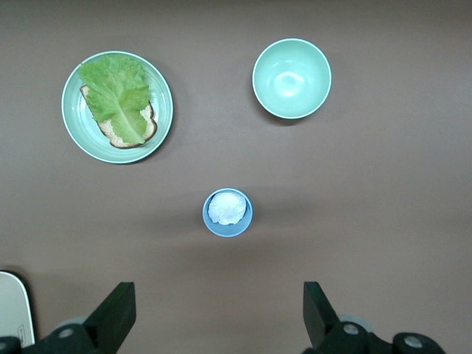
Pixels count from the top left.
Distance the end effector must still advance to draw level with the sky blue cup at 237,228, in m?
Close to 0.331 metres.
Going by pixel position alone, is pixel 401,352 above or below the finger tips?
In the picture, pixel 401,352 is below the finger tips.
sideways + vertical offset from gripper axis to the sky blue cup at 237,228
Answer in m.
It's 0.008 metres to the right and 0.052 metres down.
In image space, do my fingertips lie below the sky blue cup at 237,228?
Yes.
